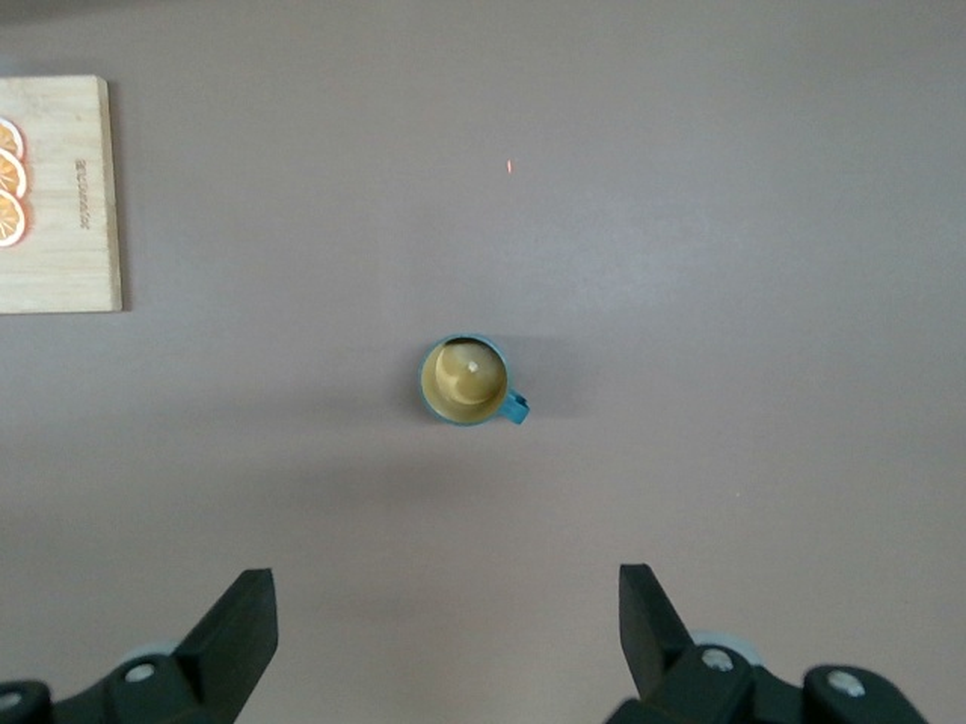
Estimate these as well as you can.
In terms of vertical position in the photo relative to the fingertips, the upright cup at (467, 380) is further up.
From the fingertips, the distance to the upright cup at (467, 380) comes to 436 mm.
